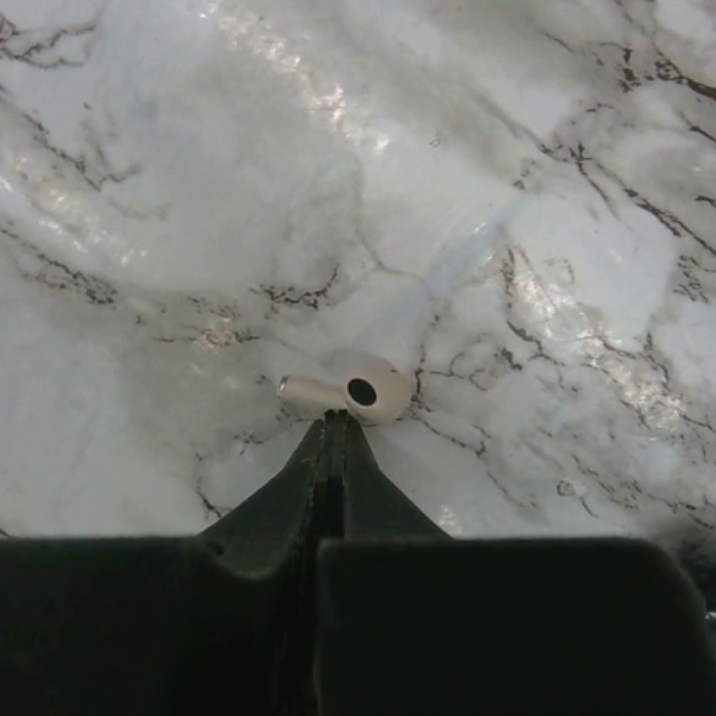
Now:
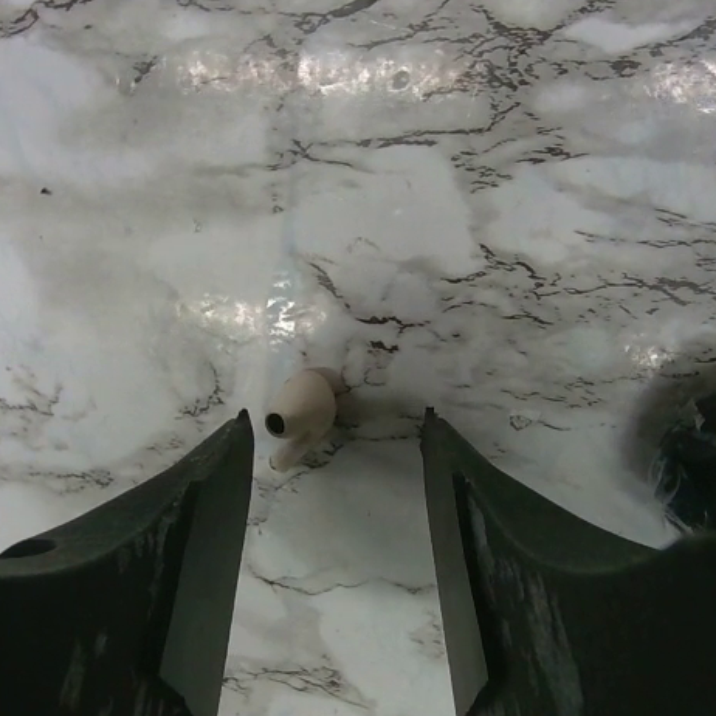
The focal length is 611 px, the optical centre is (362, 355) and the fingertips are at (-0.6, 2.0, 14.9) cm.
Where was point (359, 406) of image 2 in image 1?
[446, 395]
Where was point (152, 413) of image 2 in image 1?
[228, 268]
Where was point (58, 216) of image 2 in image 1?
[301, 15]
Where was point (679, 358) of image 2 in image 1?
[710, 510]
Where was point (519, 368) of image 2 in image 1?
[600, 446]
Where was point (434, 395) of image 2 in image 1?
[516, 426]
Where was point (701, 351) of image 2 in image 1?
out of view
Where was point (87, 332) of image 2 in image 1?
[225, 143]
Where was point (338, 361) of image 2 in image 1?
[461, 345]
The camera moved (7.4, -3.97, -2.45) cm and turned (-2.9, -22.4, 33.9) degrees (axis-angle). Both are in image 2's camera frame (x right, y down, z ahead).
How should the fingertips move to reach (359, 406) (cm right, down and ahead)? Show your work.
In image 1: (446, 395)
Lens distortion: small
Without the rotation = (446, 395) rotated by (2.9, 22.4, -33.9) degrees = (703, 231)
Parallax in x = 703 - 359 = 344 px
Pixels from centre = 703 - 362 = 341 px
Depth = (focal length * move right - pixels from centre * move ahead) / parallax = (611 * 7.4 - 341 * (-2.45)) / 344 = (4521.4 - (-835.45)) / 344 = 5356.85 / 344 = 15.6 cm
Right of the camera = (x - centre x) * depth / focal length = (359 - 362) * 15.6 / 611 = -0.1 cm
Down from the camera = (y - centre y) * depth / focal length = (406 - 355) * 15.6 / 611 = 1.3 cm
From the fingertips = (right, down, depth) - fingertips = (-0.1, 1.3, 15.6) - (-0.6, 2.0, 14.9) = (0.5, -0.7, 0.7) cm
Is that point where the fingertips would close? maybe
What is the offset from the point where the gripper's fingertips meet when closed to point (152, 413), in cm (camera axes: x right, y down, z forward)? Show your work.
In image 1: (228, 268)
Lens distortion: small
Without the rotation = (228, 268) rotated by (2.9, 22.4, -33.9) degrees = (422, 260)
Parallax in x = 422 - 152 = 270 px
Pixels from centre = 422 - 362 = 60 px
Depth = (focal length * move right - pixels from centre * move ahead) / parallax = (611 * 7.4 - 60 * (-2.45)) / 270 = (4521.4 - (-147)) / 270 = 4668.4 / 270 = 17.3 cm
Right of the camera = (x - centre x) * depth / focal length = (152 - 362) * 17.3 / 611 = -5.9 cm
Down from the camera = (y - centre y) * depth / focal length = (413 - 355) * 17.3 / 611 = 1.6 cm
From the fingertips = (right, down, depth) - fingertips = (-5.9, 1.6, 17.3) - (-0.6, 2.0, 14.9) = (-5.3, -0.4, 2.4) cm
Is that point where the fingertips would close? no
